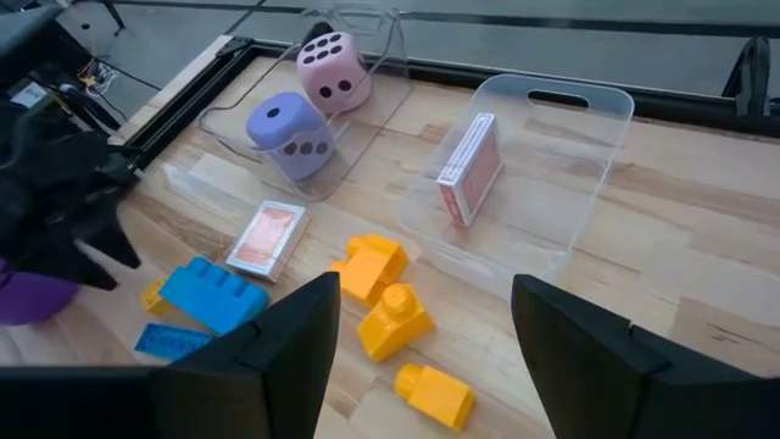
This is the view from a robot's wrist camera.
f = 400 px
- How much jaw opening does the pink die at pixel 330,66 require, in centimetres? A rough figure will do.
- 8 cm
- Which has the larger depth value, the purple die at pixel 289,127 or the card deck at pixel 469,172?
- the purple die
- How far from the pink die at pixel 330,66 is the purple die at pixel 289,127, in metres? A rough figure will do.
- 0.11 m
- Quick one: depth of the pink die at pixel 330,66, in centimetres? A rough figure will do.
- 51 cm
